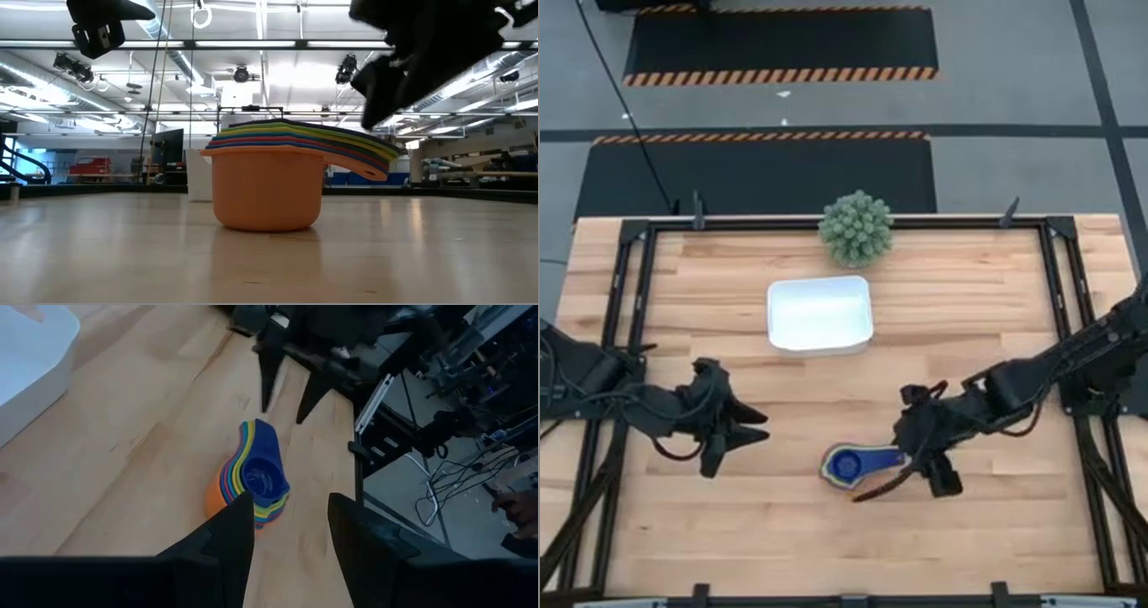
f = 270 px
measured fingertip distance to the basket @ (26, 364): 13.1 inches.
